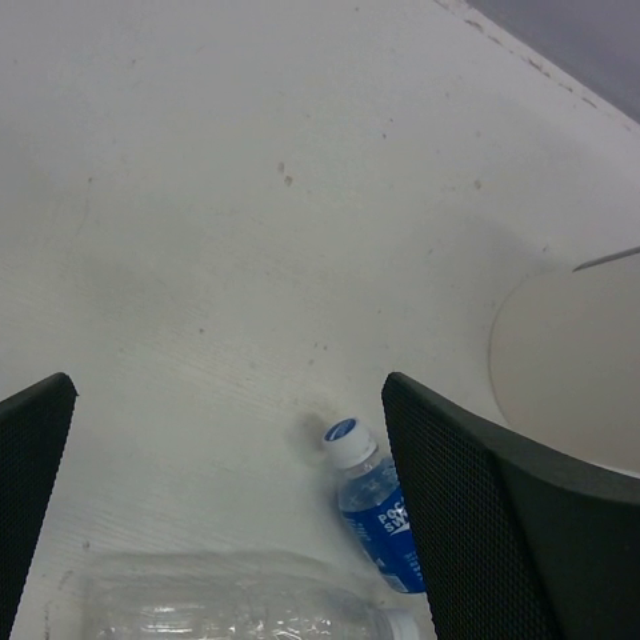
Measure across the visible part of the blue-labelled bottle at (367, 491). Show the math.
True span ≈ 11.6 cm
Endpoints: (349, 419), (392, 588)
Span in the image = √((392 - 349)² + (588 - 419)²) = 174 px
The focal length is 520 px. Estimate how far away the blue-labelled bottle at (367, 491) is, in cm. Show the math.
Depth = focal length × true span / span in the image = 520 × 11.6 / 174 = 34.7 cm
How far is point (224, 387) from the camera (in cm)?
35.5
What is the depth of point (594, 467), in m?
0.082
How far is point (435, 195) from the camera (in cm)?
42.9
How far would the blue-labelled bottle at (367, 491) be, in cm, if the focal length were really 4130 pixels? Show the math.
Depth = focal length × true span / span in the image = 4130 × 11.6 / 174 = 275.3 cm
